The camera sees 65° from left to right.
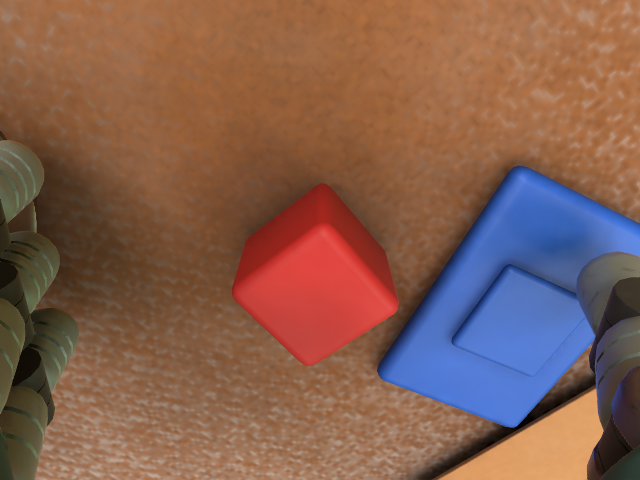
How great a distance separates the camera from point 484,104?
209 mm

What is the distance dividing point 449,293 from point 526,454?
12.4 cm

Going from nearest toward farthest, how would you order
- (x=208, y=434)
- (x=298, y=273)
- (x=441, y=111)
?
(x=298, y=273) → (x=441, y=111) → (x=208, y=434)

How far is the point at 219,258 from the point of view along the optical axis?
0.241 meters

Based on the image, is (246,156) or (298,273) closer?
(298,273)

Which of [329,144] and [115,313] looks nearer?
[329,144]

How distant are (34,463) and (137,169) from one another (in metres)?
0.120

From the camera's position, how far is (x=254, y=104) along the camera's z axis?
0.208 m

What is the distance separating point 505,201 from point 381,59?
8.0 centimetres

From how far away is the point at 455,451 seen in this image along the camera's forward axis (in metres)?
0.300

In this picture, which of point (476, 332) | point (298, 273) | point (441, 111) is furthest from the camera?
point (476, 332)

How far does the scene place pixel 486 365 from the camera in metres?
0.255

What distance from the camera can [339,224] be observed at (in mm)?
192

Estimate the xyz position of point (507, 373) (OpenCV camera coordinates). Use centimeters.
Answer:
(9.7, 6.9, 25.8)

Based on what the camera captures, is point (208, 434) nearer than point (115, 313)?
No

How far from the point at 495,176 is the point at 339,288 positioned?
91 millimetres

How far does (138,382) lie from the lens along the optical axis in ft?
0.902

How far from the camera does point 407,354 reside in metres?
0.252

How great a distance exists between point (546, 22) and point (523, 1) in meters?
0.013

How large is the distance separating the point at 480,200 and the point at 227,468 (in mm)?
219

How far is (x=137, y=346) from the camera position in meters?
0.264

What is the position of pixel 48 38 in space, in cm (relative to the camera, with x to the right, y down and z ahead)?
(-10.7, -7.9, 19.6)

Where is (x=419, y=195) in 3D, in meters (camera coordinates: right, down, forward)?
(0.045, -0.020, 0.227)
